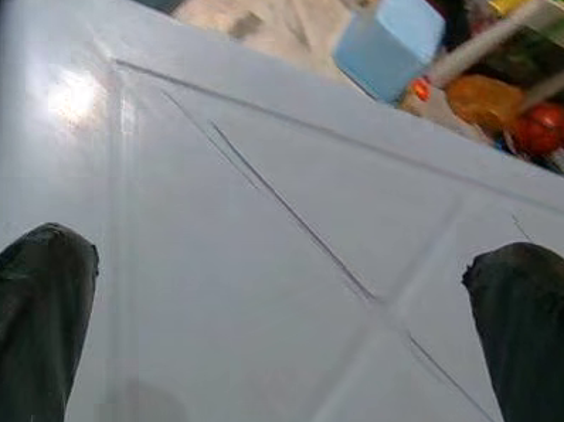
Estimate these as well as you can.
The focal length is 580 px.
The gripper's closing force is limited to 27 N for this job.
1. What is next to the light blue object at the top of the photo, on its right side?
Orange and red items
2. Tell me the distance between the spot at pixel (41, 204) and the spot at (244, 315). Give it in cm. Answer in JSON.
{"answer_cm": 6.4}
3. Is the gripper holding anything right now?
No, there is nothing held between its two dark fingers.
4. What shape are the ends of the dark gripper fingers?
The ends of the fingers are rounded.
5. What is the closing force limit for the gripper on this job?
The closing force limit is 27 N.
